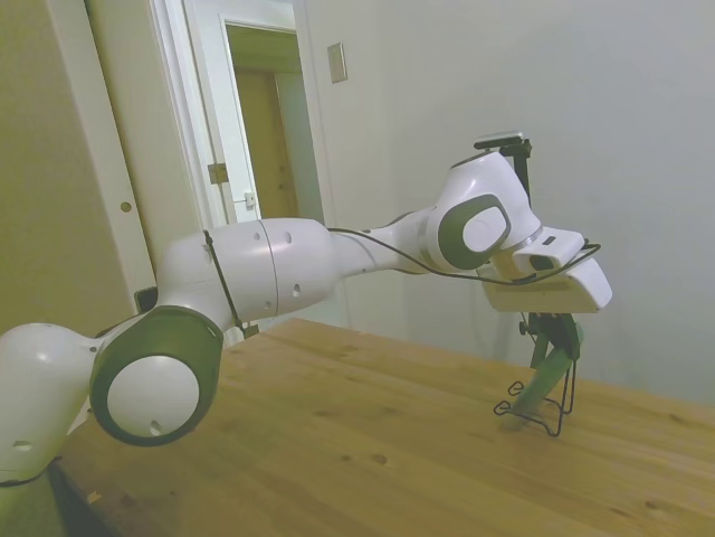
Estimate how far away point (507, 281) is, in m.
0.670
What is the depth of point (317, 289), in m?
0.477
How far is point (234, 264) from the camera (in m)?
0.433
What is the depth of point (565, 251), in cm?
55.9
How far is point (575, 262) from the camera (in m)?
0.566
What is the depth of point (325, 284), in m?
0.483
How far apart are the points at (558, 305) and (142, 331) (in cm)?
52.5
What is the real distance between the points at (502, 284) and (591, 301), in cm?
14.4
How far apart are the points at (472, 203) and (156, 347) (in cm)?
39.3
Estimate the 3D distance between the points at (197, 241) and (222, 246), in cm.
2.7
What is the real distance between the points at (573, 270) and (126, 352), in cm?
50.9
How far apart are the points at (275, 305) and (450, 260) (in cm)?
22.5
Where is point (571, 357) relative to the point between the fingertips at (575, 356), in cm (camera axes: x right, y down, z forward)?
-1.1, 0.0, -0.8
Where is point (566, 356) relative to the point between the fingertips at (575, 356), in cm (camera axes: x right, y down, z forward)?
-1.5, 0.0, -0.2
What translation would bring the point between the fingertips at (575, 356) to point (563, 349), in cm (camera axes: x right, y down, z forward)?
-2.1, -1.1, -0.4
